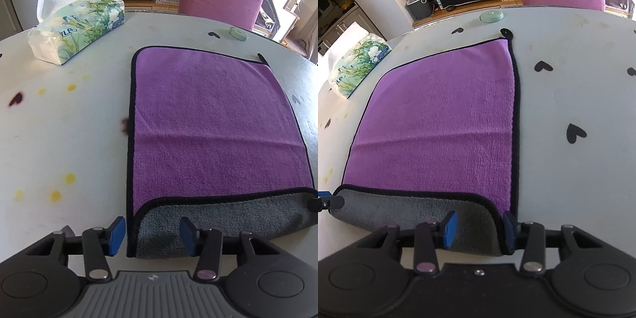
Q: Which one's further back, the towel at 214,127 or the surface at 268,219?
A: Of the towel at 214,127 and the surface at 268,219, the one sitting further away is the towel at 214,127.
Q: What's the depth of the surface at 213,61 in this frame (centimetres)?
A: The distance from the camera to the surface at 213,61 is 27.5 centimetres.
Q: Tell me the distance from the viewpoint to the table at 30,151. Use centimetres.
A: From the viewpoint of this photo, the table at 30,151 is 18.6 centimetres away.
